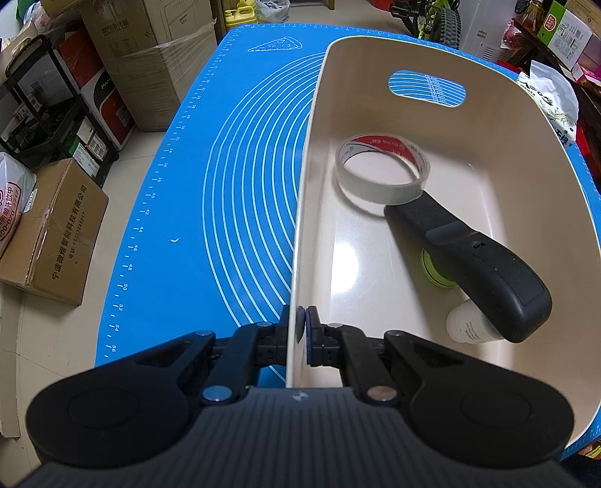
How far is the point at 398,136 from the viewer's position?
0.887ft

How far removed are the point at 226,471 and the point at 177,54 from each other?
3.160 feet

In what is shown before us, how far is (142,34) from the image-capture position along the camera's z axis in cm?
52.3

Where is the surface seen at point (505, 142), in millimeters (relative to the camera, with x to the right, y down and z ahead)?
(209, -107, 219)

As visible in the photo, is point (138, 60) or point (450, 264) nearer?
point (450, 264)

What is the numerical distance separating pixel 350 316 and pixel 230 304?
0.315 ft

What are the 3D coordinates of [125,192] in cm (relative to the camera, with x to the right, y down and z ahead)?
(-61.2, -18.3, 81.8)

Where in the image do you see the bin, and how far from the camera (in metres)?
[526,124], 0.182 metres

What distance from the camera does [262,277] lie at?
22.5 cm

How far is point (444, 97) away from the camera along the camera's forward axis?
12.85 inches

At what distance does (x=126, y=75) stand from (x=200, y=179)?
79.4 cm

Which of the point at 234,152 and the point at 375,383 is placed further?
the point at 234,152

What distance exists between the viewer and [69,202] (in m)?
0.602

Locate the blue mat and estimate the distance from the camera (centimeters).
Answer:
(233,195), 25.6 centimeters

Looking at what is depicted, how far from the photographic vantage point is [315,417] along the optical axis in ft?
0.165

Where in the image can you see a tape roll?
(381, 171)

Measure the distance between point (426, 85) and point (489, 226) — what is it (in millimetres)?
238

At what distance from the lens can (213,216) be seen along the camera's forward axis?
248 millimetres

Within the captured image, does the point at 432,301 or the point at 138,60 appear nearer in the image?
the point at 432,301

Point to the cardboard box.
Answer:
(56, 233)

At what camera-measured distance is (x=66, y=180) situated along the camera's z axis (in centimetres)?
57.9
